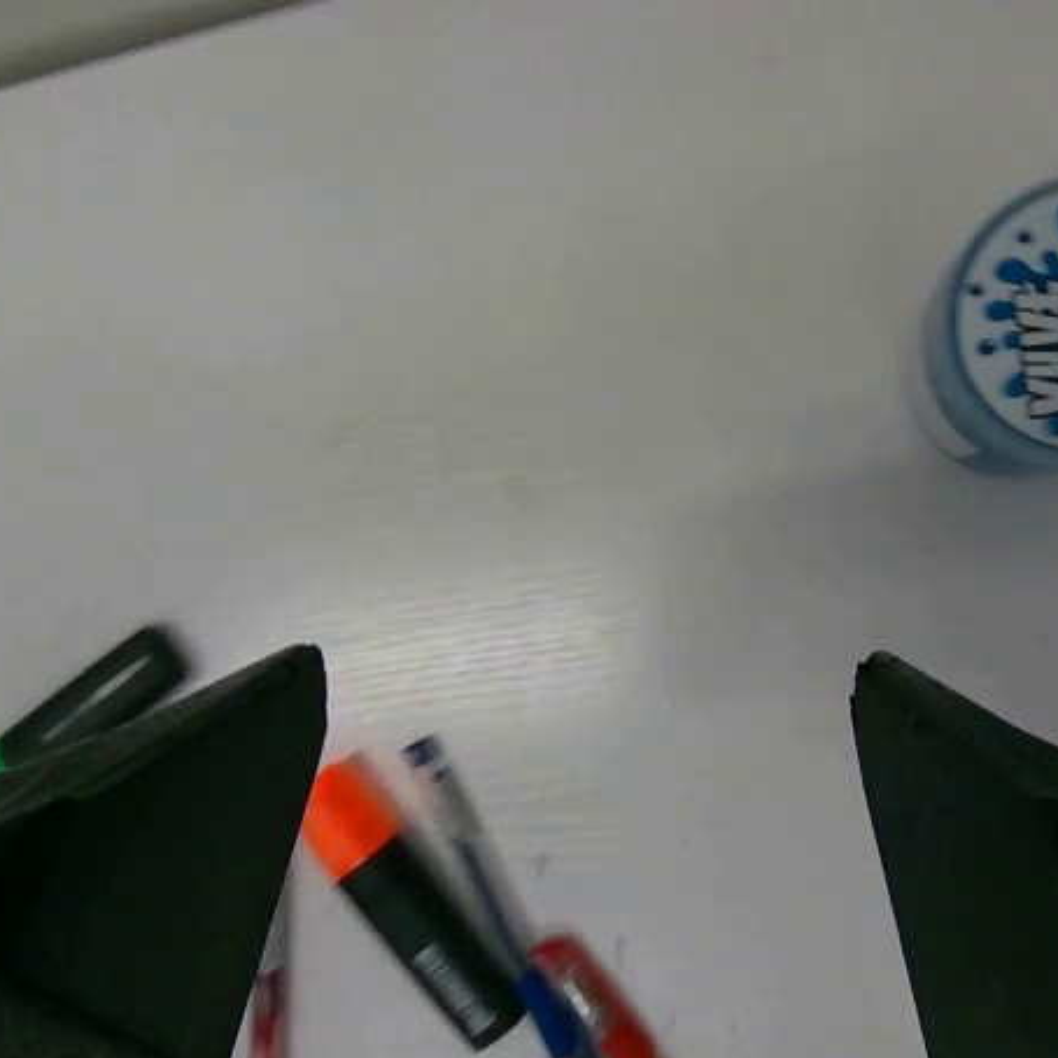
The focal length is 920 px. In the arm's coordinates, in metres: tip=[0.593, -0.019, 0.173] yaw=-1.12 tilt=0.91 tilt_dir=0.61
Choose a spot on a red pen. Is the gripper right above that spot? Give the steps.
Red pen: at (618, 1031)
Going straight down, the gripper lands at: (697, 622)
Gap right in the image ≈ -0.026 m
Gap up in the image ≈ -0.132 m
Image right, in the arm's axes = (cos(yaw), sin(yaw)) = (cos(-1.12), sin(-1.12)) = (0.436, -0.900)
Image up, in the arm's axes = (-sin(yaw), cos(yaw)) = (0.900, 0.436)
Move = gap right * image right + gap up * image up = -0.026 * (0.436, -0.900) + (-0.132) * (0.900, 0.436) = (-0.130, -0.034) m
Target = tip + move = (0.593, -0.019) + (-0.130, -0.034) = (0.463, -0.053) m
Length of the move = sqrt((-0.130)^2 + (-0.034)^2) = 0.134 m
Lined up (within 0.02 m)? 0.134 >= 0.02, so no
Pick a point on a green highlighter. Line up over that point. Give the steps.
Green highlighter: at (143, 669)
Going straight down, the gripper lands at: (697, 622)
Gap right in the image ≈ -0.190 m
Gap up in the image ≈ -0.018 m
Image right, in the arm's axes = (cos(yaw), sin(yaw)) = (cos(-1.12), sin(-1.12)) = (0.436, -0.900)
Image up, in the arm's axes = (-sin(yaw), cos(yaw)) = (0.900, 0.436)
Move = gap right * image right + gap up * image up = -0.190 * (0.436, -0.900) + (-0.018) * (0.900, 0.436) = (-0.099, 0.163) m
Target = tip + move = (0.593, -0.019) + (-0.099, 0.163) = (0.494, 0.144) m
Length of the move = sqrt((-0.099)^2 + 0.163^2) = 0.191 m
Lined up to begin with (within 0.02 m)? 0.191 >= 0.02, so no
